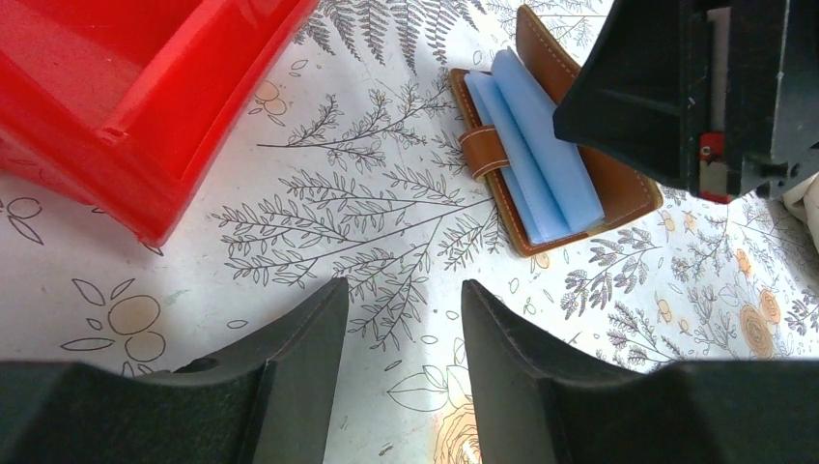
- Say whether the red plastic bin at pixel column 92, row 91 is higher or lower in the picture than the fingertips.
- higher
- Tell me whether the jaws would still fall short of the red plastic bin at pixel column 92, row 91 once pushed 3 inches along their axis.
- nope
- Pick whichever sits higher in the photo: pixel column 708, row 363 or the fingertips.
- the fingertips
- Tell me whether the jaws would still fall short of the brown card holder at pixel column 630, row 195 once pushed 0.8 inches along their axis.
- yep
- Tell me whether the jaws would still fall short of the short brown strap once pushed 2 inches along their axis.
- yep
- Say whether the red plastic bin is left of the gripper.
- yep
